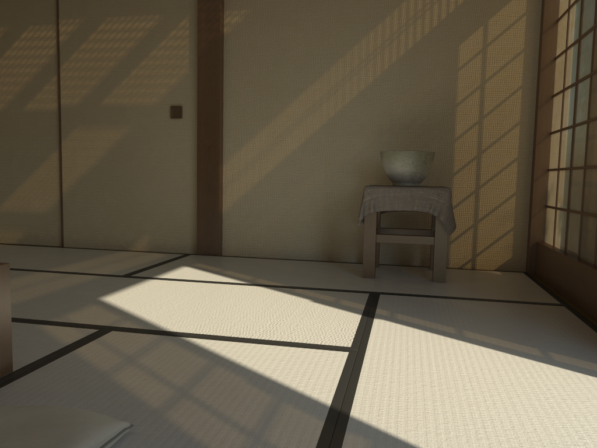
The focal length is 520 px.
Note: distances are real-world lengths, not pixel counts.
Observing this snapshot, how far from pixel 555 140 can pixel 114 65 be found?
3.42m

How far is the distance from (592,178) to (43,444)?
274cm

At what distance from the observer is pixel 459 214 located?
3.80 meters

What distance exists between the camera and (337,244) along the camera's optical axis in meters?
4.00

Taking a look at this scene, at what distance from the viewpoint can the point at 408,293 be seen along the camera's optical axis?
2.91 m

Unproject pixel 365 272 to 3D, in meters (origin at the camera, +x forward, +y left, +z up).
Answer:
(3.32, -0.43, -0.31)

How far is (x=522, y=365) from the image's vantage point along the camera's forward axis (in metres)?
1.80

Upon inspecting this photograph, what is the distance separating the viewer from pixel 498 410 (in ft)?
4.71

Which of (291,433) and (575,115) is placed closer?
(291,433)

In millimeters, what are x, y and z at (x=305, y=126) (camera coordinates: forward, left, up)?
(3977, -56, 747)

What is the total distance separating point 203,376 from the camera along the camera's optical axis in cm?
164

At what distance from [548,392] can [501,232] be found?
2335 mm

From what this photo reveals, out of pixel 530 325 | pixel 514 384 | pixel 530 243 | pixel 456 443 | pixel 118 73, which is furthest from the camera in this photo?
pixel 118 73

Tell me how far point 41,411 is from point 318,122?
3.09 m

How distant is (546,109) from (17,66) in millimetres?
4283

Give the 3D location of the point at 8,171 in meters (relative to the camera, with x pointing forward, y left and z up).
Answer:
(4.59, 2.58, 0.46)

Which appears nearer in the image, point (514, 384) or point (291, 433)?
point (291, 433)

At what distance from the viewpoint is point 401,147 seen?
3840mm

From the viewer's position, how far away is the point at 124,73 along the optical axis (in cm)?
426

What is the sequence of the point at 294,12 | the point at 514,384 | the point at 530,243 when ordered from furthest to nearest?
the point at 294,12 → the point at 530,243 → the point at 514,384

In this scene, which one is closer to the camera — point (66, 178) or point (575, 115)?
point (575, 115)

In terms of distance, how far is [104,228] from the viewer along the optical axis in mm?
4415

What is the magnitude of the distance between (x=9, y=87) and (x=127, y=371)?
385 cm
